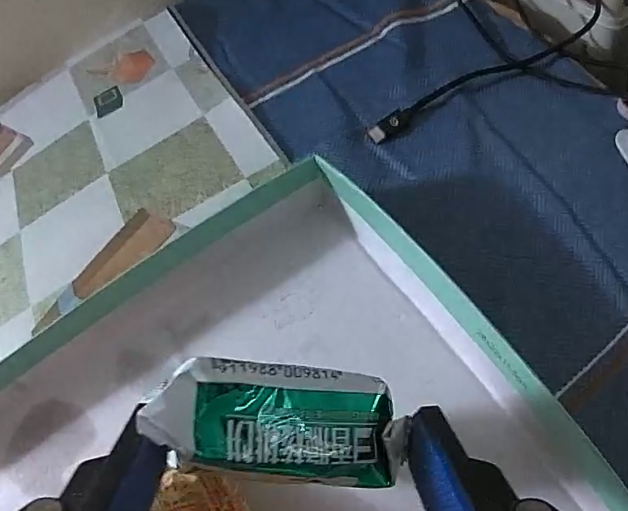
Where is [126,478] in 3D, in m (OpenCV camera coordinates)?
(-0.036, 0.043, 0.085)

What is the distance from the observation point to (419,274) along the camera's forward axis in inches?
7.37

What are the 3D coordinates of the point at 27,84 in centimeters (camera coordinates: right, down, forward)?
(-23.5, -14.5, 34.8)

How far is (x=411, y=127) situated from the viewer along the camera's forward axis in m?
0.253

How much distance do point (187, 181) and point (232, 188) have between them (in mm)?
28

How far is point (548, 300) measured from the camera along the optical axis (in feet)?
0.635

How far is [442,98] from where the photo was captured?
0.855ft

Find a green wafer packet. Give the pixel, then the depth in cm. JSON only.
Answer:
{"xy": [290, 425], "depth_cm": 10.7}

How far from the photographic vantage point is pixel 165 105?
0.964 ft

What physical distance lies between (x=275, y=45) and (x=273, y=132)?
0.085 m

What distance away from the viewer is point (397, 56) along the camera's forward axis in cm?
28.4

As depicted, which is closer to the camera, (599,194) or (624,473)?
(624,473)

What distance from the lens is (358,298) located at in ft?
0.676

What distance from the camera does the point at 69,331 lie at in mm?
197

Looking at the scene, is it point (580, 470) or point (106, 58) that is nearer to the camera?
point (580, 470)

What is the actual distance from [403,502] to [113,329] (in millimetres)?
141

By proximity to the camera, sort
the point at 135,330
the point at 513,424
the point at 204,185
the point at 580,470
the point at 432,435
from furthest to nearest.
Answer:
the point at 204,185
the point at 135,330
the point at 513,424
the point at 580,470
the point at 432,435

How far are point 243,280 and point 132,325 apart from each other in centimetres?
5.4
